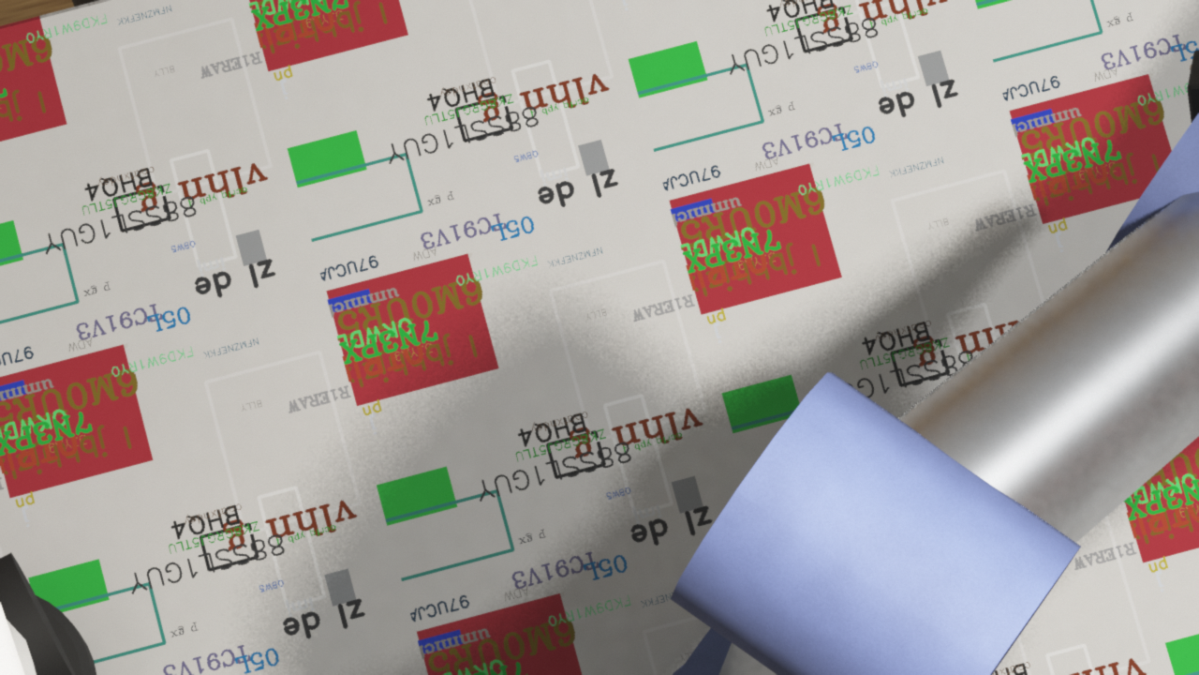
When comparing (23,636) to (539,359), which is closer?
(23,636)

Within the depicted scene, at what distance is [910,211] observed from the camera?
2.16 m

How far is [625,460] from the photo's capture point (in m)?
2.14

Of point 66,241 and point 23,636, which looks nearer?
point 23,636

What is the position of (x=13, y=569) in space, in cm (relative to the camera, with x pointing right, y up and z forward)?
(-24.3, -9.6, 199.1)

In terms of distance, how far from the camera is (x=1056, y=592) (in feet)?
6.99

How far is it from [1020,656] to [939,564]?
517 millimetres

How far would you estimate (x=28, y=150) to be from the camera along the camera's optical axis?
2.17 metres

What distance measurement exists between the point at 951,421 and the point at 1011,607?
91 mm

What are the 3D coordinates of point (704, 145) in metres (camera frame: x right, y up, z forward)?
(0.048, 0.087, 2.170)

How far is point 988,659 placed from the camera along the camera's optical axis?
1.61 metres

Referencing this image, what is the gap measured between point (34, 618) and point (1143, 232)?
498 millimetres

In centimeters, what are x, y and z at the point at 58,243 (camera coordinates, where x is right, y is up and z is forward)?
(-24.4, 4.2, 216.0)

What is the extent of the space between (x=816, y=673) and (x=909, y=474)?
2.95 inches

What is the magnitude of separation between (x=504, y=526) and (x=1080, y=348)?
0.47m

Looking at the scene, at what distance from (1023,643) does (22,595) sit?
45.0 cm

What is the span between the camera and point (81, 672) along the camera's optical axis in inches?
82.17

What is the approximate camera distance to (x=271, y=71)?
85.67 inches

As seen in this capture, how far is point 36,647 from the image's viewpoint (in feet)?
6.50

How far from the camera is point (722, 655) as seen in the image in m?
1.95

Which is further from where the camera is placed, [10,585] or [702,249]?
[702,249]
